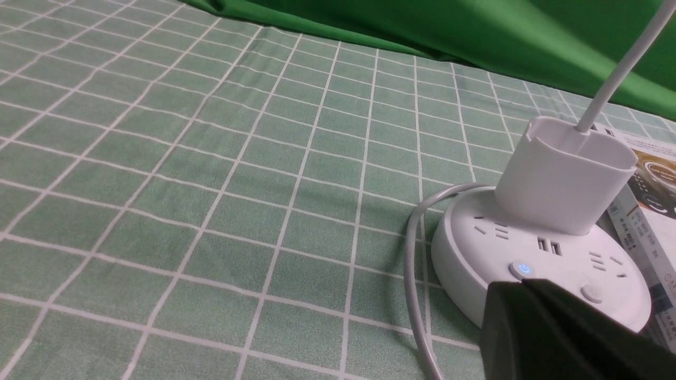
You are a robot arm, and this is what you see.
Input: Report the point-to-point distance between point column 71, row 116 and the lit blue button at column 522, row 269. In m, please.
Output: I'd say 0.343 meters.
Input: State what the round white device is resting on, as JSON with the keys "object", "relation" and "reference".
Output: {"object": "round white device", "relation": "on", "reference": "green checked tablecloth"}
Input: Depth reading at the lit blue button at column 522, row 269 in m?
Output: 0.283 meters, roughly.
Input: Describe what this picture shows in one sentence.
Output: A round white device with buttons, slots and a cable sits on a green tablecloth with white grid lines, beside a printed box at the right edge, with green fabric behind and a dark gripper in the foreground.
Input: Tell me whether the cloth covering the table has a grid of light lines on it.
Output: Yes, the cloth has a grid of light lines on it.
